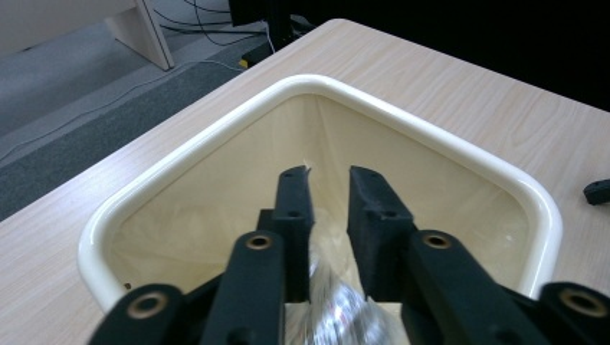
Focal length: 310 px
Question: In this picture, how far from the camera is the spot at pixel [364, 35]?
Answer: ~506 millimeters

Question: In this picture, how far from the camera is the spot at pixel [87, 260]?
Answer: ~115 millimeters

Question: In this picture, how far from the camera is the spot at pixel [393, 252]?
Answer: ~80 millimeters

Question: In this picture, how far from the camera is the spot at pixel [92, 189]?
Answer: ~329 millimeters

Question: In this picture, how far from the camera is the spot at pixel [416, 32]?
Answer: ~954 millimeters

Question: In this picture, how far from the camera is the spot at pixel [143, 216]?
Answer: ~146 millimeters

